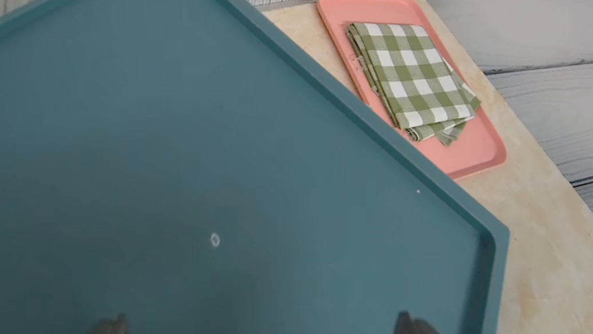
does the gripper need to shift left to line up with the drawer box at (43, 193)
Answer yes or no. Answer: yes
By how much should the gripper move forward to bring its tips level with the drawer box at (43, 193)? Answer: Looks like 3.3 cm.
